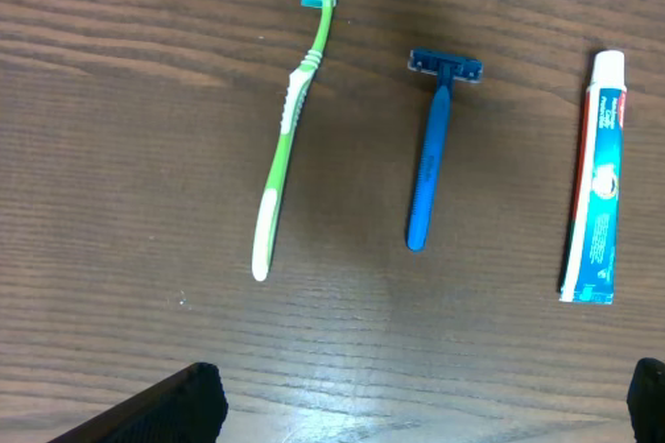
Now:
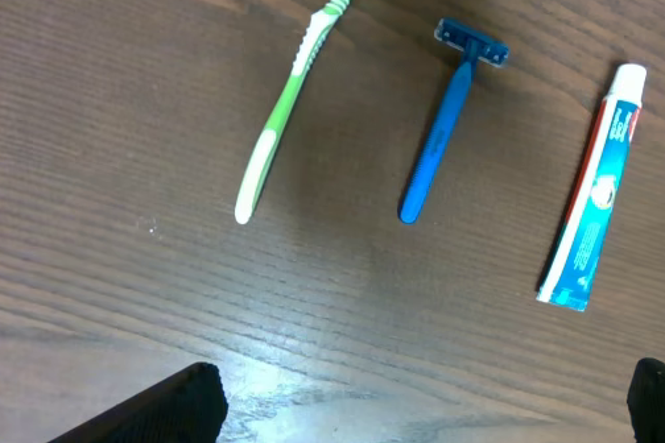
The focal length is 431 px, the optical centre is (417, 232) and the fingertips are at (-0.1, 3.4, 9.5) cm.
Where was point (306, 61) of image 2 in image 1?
[292, 118]
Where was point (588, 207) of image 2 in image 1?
[593, 200]
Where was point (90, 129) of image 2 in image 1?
[114, 221]
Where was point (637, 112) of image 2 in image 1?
[623, 96]
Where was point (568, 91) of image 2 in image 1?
[549, 90]
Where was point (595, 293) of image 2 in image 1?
[620, 283]
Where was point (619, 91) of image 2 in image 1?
[600, 80]
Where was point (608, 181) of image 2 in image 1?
[608, 170]
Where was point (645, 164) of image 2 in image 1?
[645, 144]
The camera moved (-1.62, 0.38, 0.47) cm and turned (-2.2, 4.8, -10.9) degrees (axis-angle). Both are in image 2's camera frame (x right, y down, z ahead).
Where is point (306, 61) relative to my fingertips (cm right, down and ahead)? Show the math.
Same point in image 1: (292, 118)
Lens distortion: small
With the camera's turn undone = (292, 118) rotated by (2.2, -4.8, 10.9) degrees = (277, 71)
Shift in x = 277 − 306 = -29 px
Pixels from centre = 277 − 417 = -140 px
Depth = (focal length × move right − pixels from centre × move ahead) / shift = (431 × (-1.62) − (-140) × 0.47) / (-29) = (-698.22 − (-65.8)) / (-29) = -632.42 / (-29) = 21.8 cm
Right of the camera = (x − centre x) × depth / focal length = (306 − 417) × 21.8 / 431 = -5.6 cm
Down from the camera = (y − centre y) × depth / focal length = (61 − 232) × 21.8 / 431 = -8.6 cm
Offset = (right, down, depth) − fingertips = (-5.6, -8.6, 21.8) − (-0.1, 3.4, 9.5) = (-5.5, -12.0, 12.3) cm
Between the fingers? no
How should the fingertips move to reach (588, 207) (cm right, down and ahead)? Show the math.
Same point in image 1: (593, 200)
Lens distortion: small
With the camera's turn undone = (593, 200) rotated by (2.2, -4.8, 10.9) degrees = (557, 214)
Shift in x = 557 − 588 = -31 px
Pixels from centre = 557 − 417 = 140 px
Depth = (focal length × move right − pixels from centre × move ahead) / shift = (431 × (-1.62) − 140 × 0.47) / (-31) = (-698.22 − 65.8) / (-31) = -764.02 / (-31) = 24.6 cm
Right of the camera = (x − centre x) × depth / focal length = (588 − 417) × 24.6 / 431 = 9.8 cm
Down from the camera = (y − centre y) × depth / focal length = (207 − 232) × 24.6 / 431 = -1.4 cm
Offset = (right, down, depth) − fingertips = (9.8, -1.4, 24.6) − (-0.1, 3.4, 9.5) = (9.9, -4.8, 15.1) cm
Between the fingers? no
